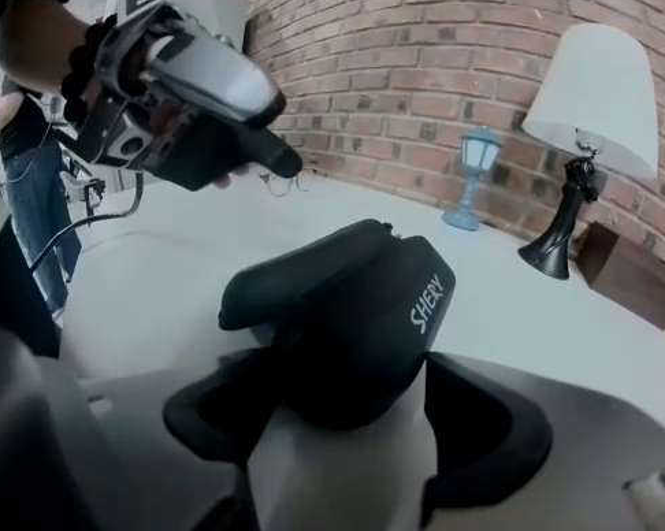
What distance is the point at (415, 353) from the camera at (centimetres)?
10.3 cm
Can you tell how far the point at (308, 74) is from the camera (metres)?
0.517 m
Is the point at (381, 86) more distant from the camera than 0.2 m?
Yes
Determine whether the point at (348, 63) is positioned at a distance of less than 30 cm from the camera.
No
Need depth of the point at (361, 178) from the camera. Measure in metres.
0.555 m
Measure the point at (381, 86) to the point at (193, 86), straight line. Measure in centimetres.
53.3 cm
